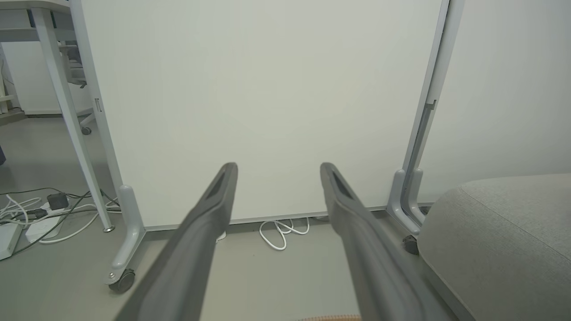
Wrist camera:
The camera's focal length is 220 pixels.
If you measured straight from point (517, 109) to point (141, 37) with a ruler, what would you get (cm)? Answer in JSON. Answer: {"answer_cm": 131.4}
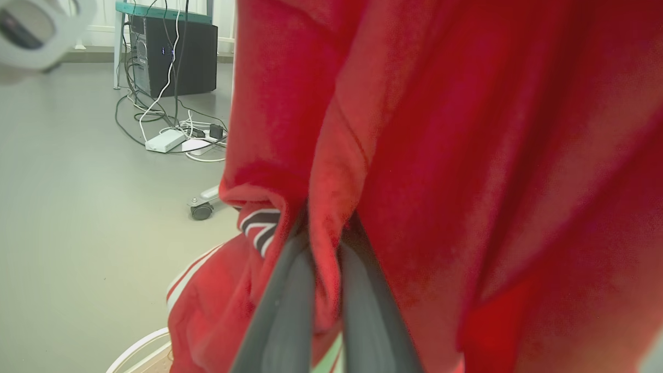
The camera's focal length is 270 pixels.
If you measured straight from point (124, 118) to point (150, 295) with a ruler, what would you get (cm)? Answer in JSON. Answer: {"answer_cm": 114.1}
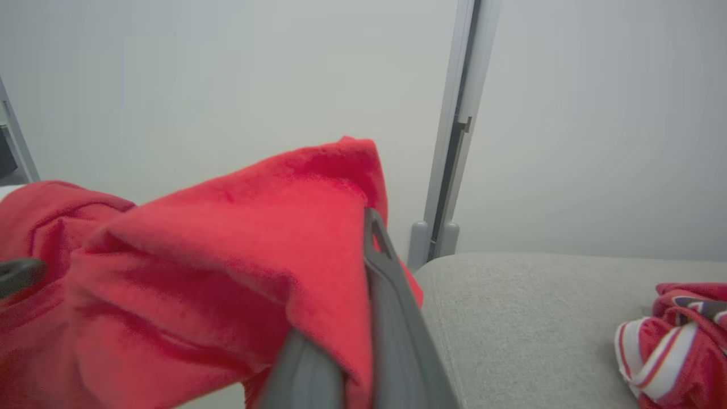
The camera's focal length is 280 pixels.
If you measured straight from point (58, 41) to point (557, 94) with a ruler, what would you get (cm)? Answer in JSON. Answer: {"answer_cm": 103.9}
